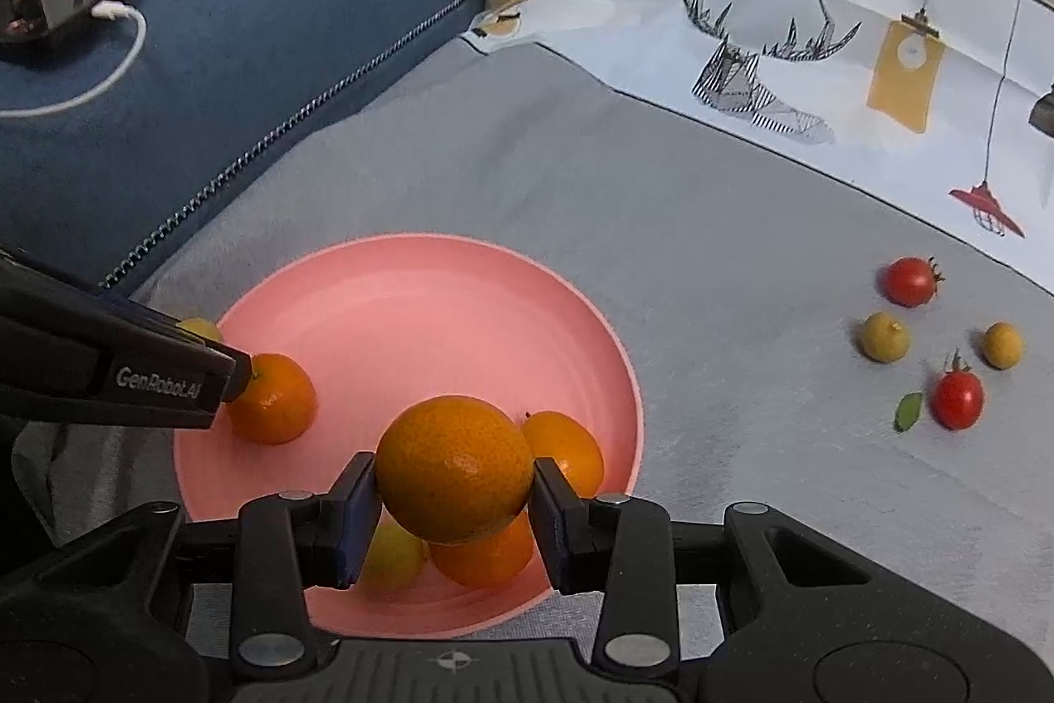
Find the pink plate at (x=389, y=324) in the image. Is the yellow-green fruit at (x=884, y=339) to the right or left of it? right
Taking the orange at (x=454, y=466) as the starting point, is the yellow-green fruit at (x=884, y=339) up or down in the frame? up
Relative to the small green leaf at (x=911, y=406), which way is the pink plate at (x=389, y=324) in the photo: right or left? left
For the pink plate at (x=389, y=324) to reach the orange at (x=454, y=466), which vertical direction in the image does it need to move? down
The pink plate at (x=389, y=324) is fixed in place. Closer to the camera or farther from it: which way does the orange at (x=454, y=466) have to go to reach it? farther
